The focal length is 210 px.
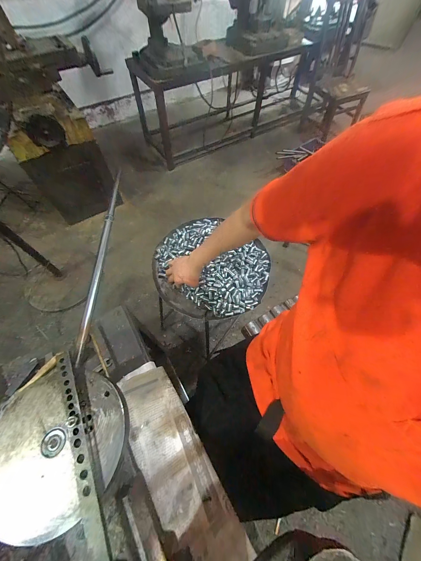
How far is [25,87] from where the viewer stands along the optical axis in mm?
992

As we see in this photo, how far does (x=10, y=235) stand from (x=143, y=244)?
732 millimetres

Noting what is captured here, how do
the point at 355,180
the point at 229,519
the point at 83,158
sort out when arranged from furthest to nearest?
the point at 83,158, the point at 229,519, the point at 355,180

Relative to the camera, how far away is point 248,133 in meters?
2.21

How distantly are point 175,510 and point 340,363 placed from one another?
1.208ft

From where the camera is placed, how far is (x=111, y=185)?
159.7 centimetres

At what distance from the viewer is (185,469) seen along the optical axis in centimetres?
37.4

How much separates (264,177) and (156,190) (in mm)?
995

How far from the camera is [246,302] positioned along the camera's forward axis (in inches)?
24.83

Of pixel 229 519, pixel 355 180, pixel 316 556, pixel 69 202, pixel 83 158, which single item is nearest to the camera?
pixel 355 180

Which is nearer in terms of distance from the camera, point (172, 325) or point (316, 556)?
point (316, 556)

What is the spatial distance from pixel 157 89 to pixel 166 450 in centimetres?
220.5

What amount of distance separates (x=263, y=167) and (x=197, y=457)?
2.04m

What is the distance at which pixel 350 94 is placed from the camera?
6.179 feet

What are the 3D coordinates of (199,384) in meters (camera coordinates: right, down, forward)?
(-0.025, 0.240, 0.478)

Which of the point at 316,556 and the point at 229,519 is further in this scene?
the point at 229,519

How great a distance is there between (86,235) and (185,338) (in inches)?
43.50

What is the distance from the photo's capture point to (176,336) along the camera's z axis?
120.3 cm

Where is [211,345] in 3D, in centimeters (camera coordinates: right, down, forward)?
(0.7, 36.6, 117.8)

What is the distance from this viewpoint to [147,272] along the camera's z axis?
1431 mm

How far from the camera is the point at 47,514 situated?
254mm

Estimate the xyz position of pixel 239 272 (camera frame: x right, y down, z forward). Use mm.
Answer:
(90, -25, 643)

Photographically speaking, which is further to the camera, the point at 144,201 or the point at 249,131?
the point at 249,131
